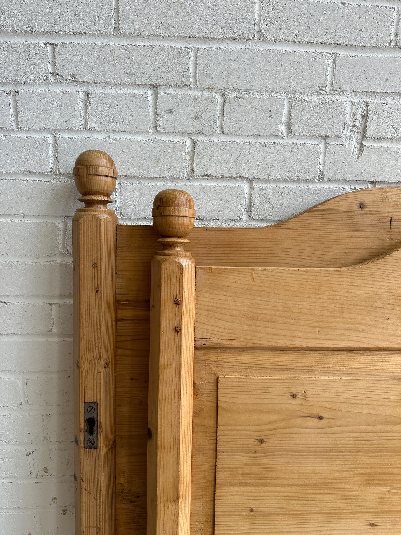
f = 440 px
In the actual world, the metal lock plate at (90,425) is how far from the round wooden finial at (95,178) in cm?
36.4
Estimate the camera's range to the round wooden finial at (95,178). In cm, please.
64.0
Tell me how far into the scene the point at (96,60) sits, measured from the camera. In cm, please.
73.0
